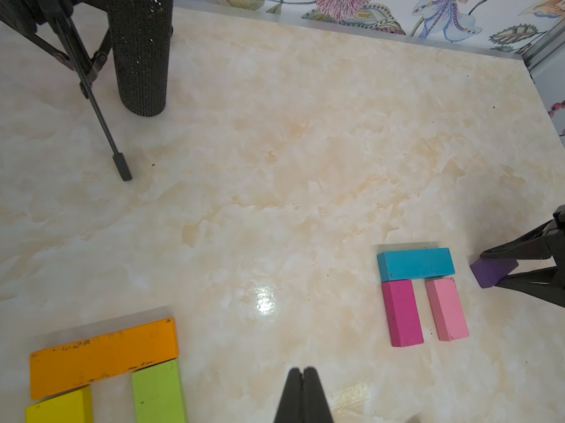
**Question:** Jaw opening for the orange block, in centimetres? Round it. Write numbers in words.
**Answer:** Three centimetres

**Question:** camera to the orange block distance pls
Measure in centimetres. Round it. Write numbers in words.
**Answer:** Nineteen centimetres

